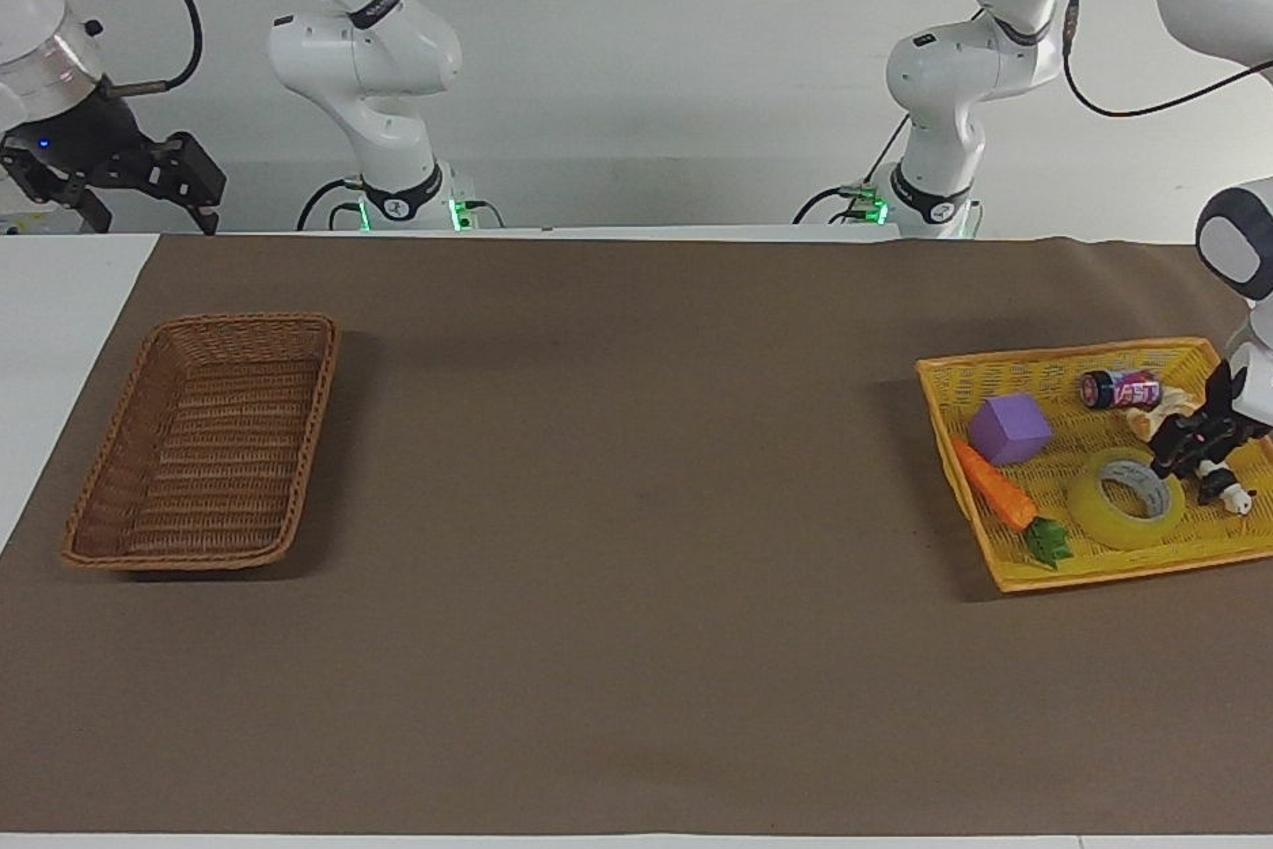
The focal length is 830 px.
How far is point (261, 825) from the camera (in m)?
0.782
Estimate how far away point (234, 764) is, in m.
0.813
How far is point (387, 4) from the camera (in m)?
1.046
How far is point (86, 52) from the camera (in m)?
0.561
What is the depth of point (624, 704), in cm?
85.3
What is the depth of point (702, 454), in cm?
102.9
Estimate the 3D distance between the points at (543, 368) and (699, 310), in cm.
23.6
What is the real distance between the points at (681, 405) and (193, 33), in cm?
128.0
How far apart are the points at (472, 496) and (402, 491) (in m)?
0.085
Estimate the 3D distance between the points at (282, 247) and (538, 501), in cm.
58.4
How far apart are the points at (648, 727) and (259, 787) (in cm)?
37.6
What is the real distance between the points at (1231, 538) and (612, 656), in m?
0.725
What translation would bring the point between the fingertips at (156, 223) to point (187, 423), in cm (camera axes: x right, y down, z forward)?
-14.2, 18.1, 29.8
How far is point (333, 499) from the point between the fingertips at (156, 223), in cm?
37.7
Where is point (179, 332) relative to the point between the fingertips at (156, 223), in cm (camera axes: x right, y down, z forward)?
-17.1, 6.7, 33.1
